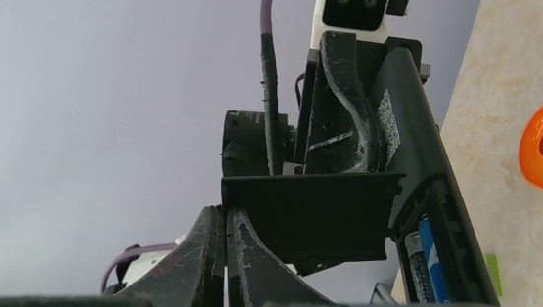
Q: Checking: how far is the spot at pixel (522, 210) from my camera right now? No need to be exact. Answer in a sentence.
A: The camera is 20 inches from the spot at pixel (522, 210).
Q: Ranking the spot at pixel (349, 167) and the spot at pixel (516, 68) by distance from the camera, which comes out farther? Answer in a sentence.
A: The spot at pixel (516, 68) is the more distant one.
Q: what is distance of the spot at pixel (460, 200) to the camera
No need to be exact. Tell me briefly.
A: Somewhere near 5 inches.
